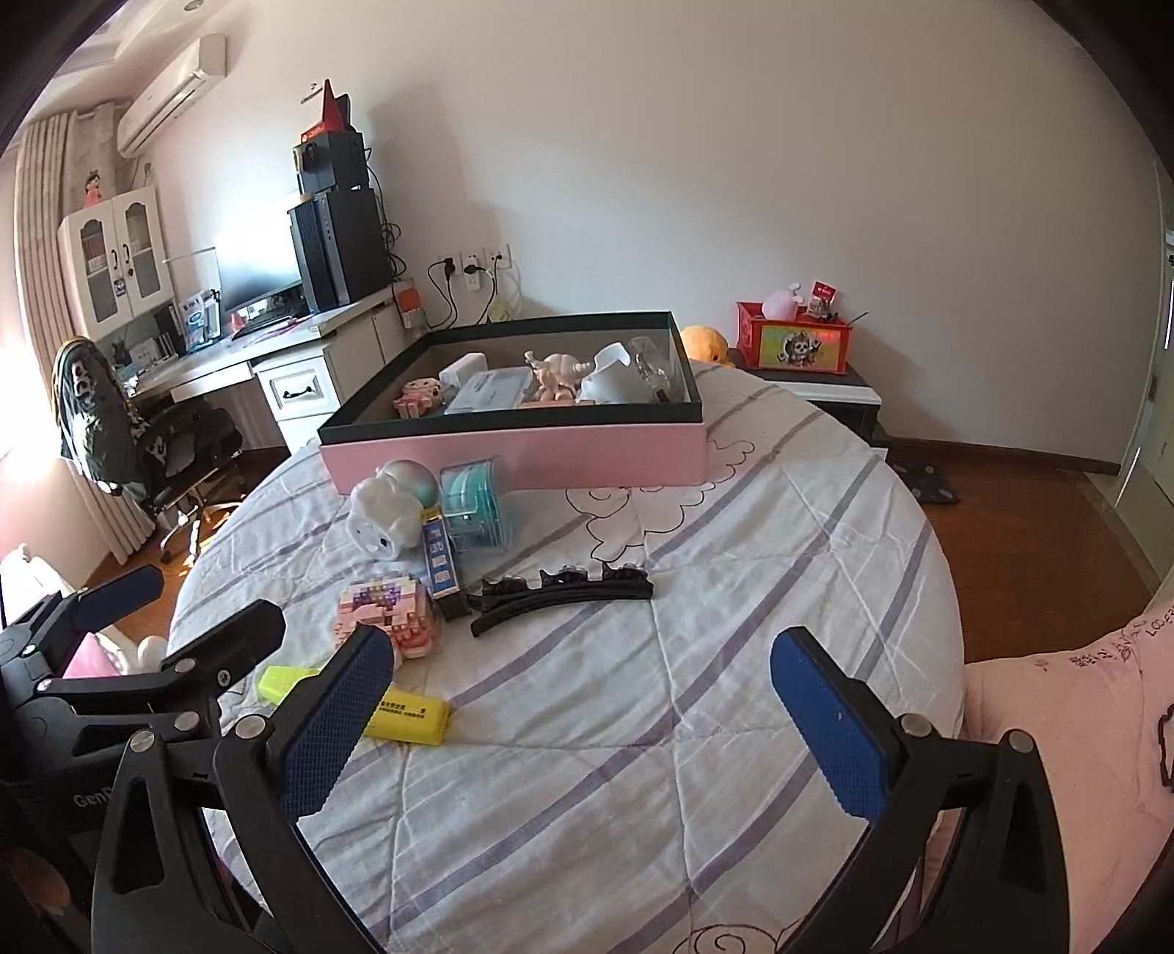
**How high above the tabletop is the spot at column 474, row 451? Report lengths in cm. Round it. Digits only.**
3

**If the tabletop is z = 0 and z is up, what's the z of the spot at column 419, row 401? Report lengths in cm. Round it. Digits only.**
2

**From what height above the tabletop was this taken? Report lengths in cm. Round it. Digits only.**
17

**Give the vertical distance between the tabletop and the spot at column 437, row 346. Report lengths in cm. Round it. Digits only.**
4

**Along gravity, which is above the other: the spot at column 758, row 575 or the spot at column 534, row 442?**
spot at column 534, row 442

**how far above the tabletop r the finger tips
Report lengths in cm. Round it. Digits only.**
6

